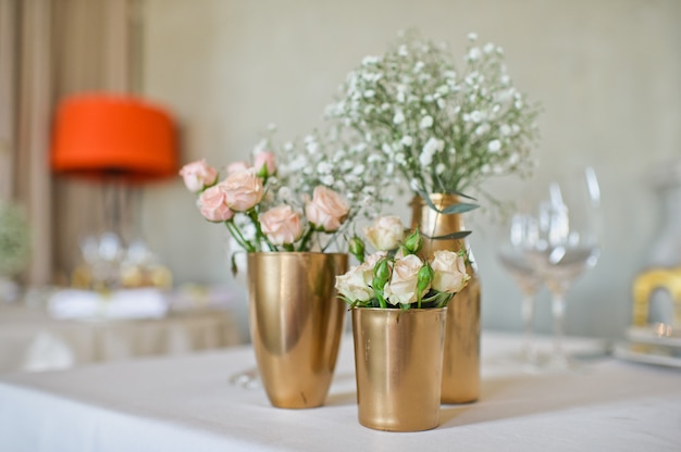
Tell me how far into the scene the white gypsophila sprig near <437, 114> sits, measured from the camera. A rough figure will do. 0.90 m, roughly.
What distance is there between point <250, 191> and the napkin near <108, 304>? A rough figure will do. They're about 0.96 m apart.
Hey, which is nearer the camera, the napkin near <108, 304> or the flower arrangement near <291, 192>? That's the flower arrangement.
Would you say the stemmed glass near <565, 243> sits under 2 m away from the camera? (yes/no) yes
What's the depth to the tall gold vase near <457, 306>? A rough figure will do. About 0.84 m from the camera.
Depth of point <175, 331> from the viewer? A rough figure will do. The camera is 1.74 m from point <175, 331>.
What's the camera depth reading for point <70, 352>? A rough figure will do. It's 1.53 m away.
